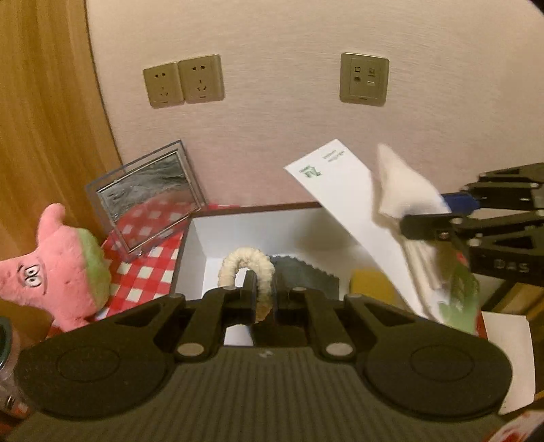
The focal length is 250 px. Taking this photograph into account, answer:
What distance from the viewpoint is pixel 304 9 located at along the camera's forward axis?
309 millimetres

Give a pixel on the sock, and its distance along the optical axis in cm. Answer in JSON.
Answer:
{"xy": [405, 190], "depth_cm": 15.5}

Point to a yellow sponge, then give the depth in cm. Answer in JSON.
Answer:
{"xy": [372, 289], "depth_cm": 34.9}

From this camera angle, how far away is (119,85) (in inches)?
17.21

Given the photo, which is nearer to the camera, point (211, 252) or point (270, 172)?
point (211, 252)

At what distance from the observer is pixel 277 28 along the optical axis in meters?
0.34

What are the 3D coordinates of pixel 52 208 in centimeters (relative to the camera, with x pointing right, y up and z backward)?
(-37.7, 1.2, -33.2)

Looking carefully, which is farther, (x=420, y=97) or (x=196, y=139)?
(x=196, y=139)

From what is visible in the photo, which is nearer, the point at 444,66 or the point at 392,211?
the point at 392,211

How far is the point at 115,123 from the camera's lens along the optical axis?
501mm

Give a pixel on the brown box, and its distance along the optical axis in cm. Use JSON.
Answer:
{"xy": [190, 245], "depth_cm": 37.8}

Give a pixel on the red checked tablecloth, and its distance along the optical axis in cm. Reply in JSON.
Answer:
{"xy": [143, 269], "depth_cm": 45.1}

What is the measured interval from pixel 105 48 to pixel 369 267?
27.69 inches

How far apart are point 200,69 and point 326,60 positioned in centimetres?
22.6

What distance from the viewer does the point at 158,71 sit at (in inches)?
16.14

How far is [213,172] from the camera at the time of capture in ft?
1.81

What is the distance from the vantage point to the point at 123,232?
17.31 inches

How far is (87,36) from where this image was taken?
13.65 inches

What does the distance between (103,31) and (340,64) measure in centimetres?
49.6

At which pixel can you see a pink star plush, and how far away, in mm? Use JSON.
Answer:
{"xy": [58, 269], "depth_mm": 285}

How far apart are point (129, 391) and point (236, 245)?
1.307 feet

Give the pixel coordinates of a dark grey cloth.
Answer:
[303, 275]

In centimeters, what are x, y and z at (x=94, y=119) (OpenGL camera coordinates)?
(-38.6, 21.8, -44.8)
